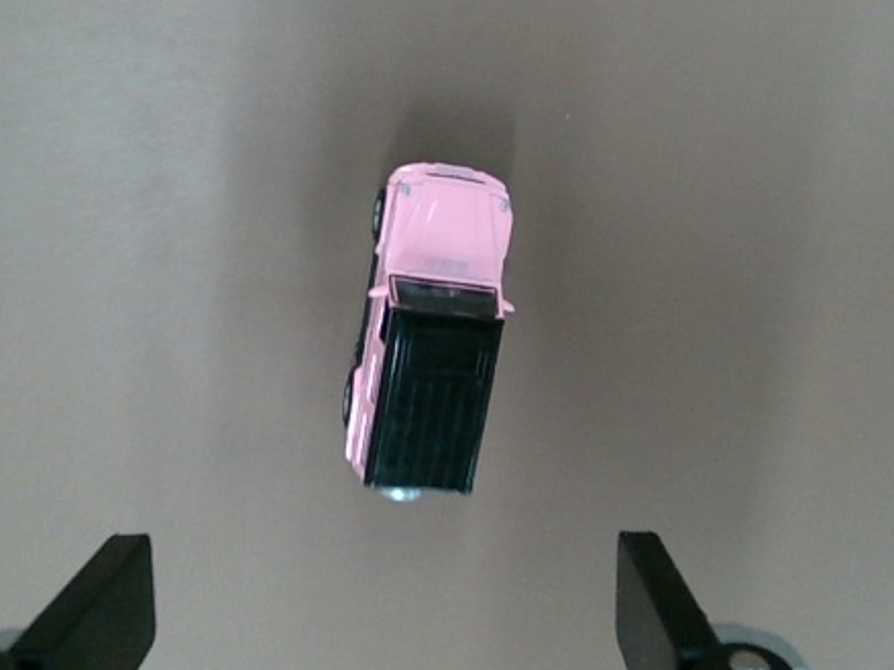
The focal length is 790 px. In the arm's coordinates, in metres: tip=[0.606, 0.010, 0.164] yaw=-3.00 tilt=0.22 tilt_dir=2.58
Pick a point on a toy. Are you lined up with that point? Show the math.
Toy: at (430, 357)
Going straight down, the gripper lands at: (343, 315)
Error right in the image ≈ 0.029 m
Error up in the image ≈ -0.004 m
Image right, in the arm's axes = (cos(yaw), sin(yaw)) = (cos(-3.00), sin(-3.00)) = (-0.990, -0.141)
Image up, in the arm's axes = (-sin(yaw), cos(yaw)) = (0.141, -0.990)
Move = error right * image right + error up * image up = 0.029 * (-0.990, -0.141) + (-0.004) * (0.141, -0.990) = (-0.029, 0.000) m
New position = tip + move = (0.606, 0.010) + (-0.029, 0.000) = (0.577, 0.010) m
Distance to move = sqrt((-0.029)^2 + 0.000^2) = 0.029 m
Lined up (within 0.02 m)? 0.029 >= 0.02, so no
